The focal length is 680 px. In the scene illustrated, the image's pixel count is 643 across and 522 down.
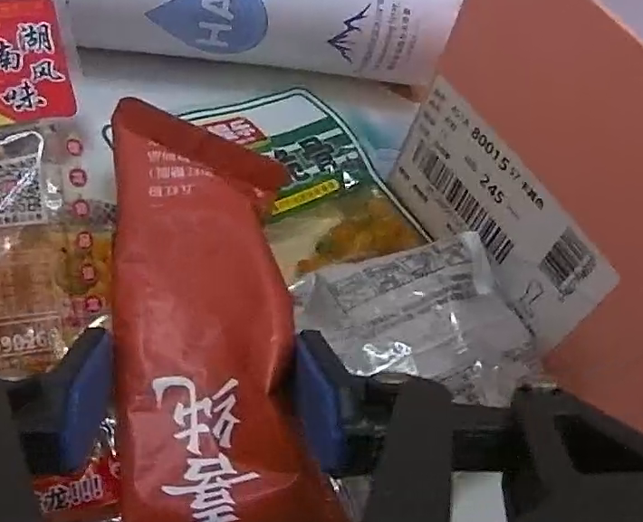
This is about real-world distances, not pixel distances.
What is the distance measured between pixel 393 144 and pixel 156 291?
15.1 cm

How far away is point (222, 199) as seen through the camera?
174mm

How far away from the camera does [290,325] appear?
159 millimetres

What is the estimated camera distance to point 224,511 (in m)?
0.139

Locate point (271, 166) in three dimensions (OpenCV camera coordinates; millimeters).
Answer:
(-14, -26, 188)

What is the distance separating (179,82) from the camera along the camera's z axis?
263 millimetres

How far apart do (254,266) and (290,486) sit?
0.175 feet

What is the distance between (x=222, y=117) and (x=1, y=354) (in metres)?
0.132

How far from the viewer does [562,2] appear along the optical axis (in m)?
0.169

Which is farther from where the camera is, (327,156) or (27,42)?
(327,156)

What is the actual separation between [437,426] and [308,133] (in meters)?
0.184

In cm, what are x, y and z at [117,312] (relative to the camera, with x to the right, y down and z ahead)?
(-4.8, 1.3, 15.4)

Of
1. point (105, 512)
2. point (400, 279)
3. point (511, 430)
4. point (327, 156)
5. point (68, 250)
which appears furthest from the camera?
point (327, 156)

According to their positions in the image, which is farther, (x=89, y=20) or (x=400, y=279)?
(x=89, y=20)

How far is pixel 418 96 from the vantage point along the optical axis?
299mm

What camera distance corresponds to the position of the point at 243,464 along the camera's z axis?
14.4 centimetres

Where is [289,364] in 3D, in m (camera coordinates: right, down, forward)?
(-0.007, 0.024, 0.154)

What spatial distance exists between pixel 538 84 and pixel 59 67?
0.464 ft

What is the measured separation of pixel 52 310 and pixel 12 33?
0.085 metres

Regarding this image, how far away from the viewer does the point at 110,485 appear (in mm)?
149

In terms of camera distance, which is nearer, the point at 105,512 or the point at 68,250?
the point at 105,512

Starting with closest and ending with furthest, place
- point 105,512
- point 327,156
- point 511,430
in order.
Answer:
point 511,430 < point 105,512 < point 327,156

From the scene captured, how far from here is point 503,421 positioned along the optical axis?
4.01 inches
